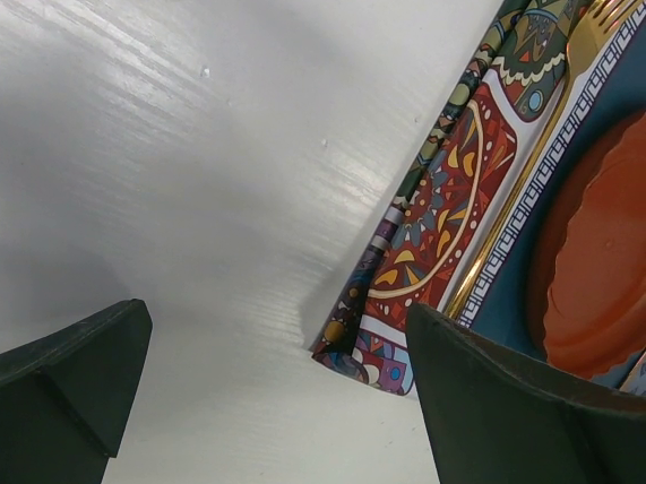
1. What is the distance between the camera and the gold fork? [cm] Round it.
20
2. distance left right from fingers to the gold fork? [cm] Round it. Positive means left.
-15
